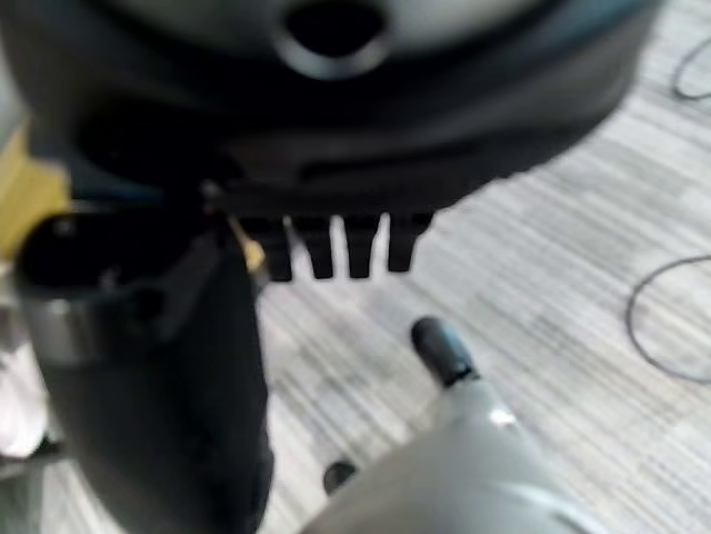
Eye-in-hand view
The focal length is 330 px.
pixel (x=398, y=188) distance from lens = 6 cm
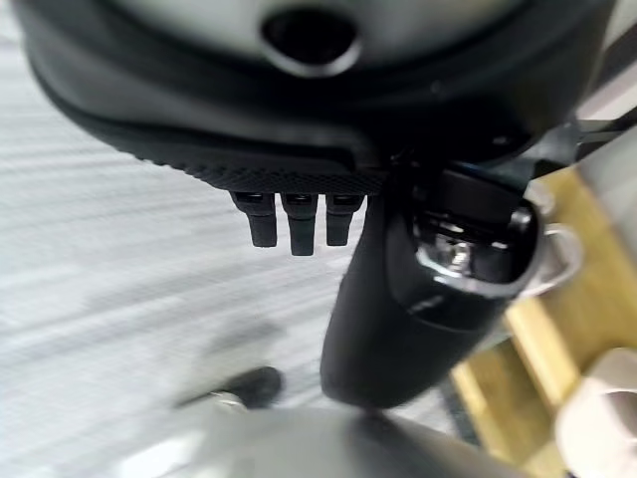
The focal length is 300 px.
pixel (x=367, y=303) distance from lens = 7 cm
